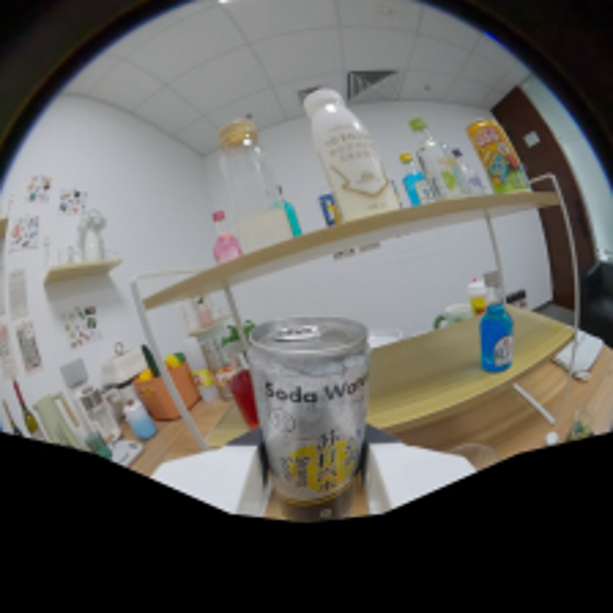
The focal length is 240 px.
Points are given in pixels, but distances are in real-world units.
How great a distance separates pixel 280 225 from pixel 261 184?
1.60 inches

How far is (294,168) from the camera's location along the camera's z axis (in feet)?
6.088

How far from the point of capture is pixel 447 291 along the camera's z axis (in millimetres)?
1865

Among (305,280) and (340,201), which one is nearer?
(340,201)

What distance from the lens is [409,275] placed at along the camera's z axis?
6.203 ft

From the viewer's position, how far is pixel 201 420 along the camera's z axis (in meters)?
0.569

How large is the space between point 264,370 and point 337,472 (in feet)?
0.189

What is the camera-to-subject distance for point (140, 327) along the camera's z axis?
96.1cm

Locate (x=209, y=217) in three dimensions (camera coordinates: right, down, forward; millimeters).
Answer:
(-864, -806, 1896)

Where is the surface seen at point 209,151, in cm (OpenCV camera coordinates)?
(-98.1, -157.9, 187.7)

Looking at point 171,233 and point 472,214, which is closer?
point 472,214

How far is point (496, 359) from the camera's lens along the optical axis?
174 mm

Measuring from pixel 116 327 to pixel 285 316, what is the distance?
4.769ft

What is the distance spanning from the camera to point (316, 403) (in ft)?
0.257

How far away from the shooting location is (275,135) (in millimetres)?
1810

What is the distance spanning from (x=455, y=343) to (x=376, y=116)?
7.802 feet

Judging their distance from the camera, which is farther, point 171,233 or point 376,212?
point 171,233

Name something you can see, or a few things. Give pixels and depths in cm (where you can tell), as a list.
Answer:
- red cup (244, 398): 21.7 cm
- wooden table (425, 376): 23.6 cm
- white bottle (346, 154): 15.9 cm
- orange carton (154, 398): 58.0 cm
- high shelf (343, 239): 16.0 cm
- glass jar (247, 171)
